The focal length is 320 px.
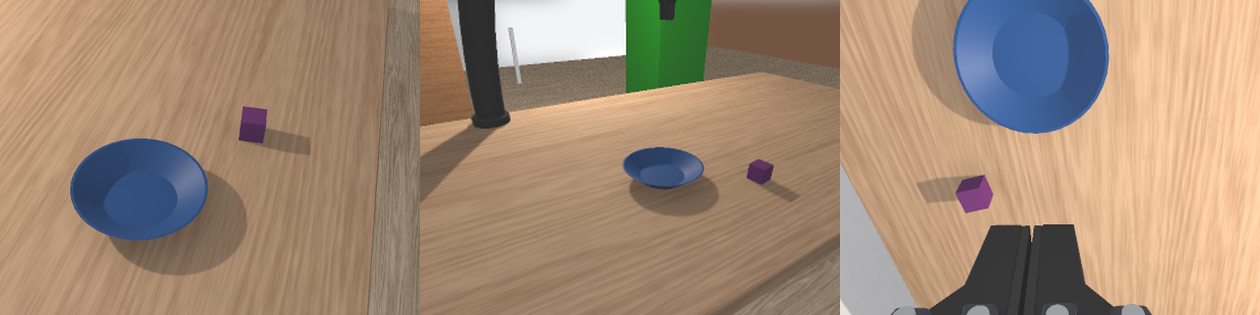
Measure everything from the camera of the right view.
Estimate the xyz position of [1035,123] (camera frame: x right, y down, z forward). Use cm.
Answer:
(-1.5, -3.4, 33.1)

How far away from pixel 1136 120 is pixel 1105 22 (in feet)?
0.34

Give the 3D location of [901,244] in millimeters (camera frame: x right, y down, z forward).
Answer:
(-204, 120, 441)

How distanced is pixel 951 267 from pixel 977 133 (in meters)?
0.22

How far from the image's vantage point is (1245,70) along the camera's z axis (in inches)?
12.44

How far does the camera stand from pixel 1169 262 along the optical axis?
43.8 cm

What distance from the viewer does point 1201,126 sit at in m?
0.34

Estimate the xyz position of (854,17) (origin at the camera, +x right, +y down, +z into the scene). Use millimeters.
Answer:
(-180, -129, 311)

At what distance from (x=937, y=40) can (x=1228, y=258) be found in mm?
449

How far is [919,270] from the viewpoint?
18.24 inches

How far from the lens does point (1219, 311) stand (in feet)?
1.58

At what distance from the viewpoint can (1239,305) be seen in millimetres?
474

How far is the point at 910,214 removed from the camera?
0.42 m

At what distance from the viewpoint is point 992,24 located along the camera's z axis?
30.1 cm

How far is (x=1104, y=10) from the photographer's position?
29.8 cm
